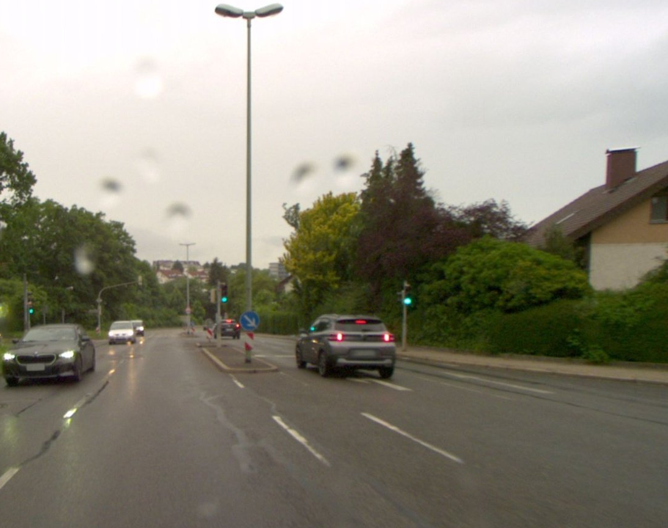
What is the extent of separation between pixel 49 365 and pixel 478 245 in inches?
766

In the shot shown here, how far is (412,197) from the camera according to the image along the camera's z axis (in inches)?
1263

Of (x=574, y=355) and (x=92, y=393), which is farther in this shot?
(x=574, y=355)

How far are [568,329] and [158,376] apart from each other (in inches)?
513

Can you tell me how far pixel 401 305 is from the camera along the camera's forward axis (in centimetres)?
3036

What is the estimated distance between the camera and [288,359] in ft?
70.5

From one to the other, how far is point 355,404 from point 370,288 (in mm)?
26302

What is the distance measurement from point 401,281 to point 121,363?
16.0 metres

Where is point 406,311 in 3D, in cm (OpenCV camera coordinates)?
(277, 221, 2673)

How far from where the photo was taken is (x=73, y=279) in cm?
6306

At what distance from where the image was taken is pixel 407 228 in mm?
29400

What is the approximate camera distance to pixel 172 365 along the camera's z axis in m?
18.2

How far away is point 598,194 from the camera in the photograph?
1694 inches

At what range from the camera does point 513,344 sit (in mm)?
21875

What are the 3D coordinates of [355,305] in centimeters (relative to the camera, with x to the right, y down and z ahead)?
(83, 263, 3612)

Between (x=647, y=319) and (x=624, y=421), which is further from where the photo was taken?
(x=647, y=319)

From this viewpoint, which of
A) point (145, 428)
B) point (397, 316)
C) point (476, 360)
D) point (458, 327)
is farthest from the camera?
point (397, 316)

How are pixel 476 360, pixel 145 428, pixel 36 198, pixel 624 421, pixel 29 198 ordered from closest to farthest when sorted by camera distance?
pixel 145 428
pixel 624 421
pixel 476 360
pixel 29 198
pixel 36 198

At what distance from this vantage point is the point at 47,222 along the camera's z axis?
221 ft

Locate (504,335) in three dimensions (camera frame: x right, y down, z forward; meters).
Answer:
(5.53, 2.63, 22.30)

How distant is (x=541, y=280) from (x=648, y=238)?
38.2 feet

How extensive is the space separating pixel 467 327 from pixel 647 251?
11.4 metres

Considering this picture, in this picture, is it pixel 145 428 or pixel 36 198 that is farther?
pixel 36 198
